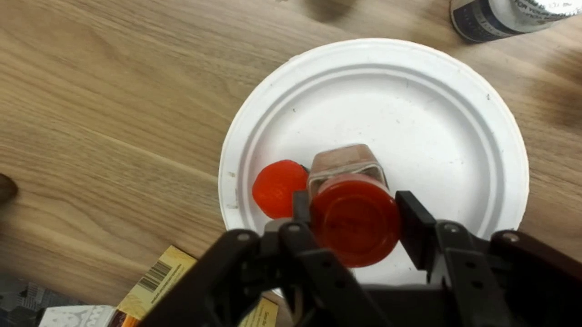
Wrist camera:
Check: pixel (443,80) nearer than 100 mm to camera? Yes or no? No.
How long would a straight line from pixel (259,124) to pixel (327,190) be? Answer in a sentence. The direct distance between pixel (259,124) and pixel (327,190) works out to 103 mm.
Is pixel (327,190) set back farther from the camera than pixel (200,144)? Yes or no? No.
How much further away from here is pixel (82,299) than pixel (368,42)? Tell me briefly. Relative to pixel (368,42), pixel (82,299) is further back by 106 mm.
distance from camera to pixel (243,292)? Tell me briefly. The camera is separated from pixel (243,292) by 116 mm.
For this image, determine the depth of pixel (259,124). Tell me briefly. The picture puts pixel (259,124) at a depth of 241 mm.
